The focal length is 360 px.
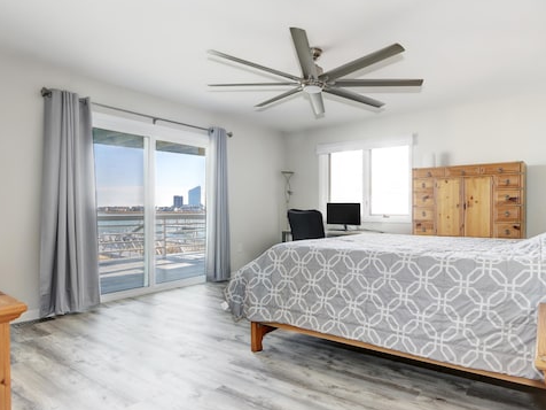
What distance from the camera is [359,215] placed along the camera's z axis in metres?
5.16

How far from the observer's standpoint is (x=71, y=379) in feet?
7.29

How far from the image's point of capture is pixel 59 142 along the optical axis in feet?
12.1

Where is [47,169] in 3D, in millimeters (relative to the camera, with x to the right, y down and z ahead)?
(-2082, -324, 3618)

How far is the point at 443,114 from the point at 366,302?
138 inches

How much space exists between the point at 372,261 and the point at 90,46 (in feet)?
9.58

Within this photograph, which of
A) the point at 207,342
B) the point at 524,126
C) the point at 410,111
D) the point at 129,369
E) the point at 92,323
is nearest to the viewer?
the point at 129,369

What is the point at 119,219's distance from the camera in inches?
169

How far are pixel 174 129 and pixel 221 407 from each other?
3664 mm

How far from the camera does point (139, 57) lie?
345cm

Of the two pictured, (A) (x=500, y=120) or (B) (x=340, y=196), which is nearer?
(A) (x=500, y=120)

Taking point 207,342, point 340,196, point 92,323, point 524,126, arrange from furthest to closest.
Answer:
point 340,196 > point 524,126 > point 92,323 > point 207,342

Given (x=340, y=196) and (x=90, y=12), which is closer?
(x=90, y=12)

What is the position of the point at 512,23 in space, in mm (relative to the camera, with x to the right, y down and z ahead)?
(1742, -1318, 2521)

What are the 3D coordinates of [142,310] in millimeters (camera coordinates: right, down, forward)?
(-1288, 1062, 3728)

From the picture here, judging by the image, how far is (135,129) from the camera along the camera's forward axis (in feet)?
14.5

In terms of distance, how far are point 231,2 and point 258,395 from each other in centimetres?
244

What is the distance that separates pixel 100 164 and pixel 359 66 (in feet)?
10.1

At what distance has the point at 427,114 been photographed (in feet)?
15.5

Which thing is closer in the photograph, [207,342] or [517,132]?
[207,342]

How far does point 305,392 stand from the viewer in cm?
194

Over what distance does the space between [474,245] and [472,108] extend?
259 cm

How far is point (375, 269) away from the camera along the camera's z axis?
2080mm
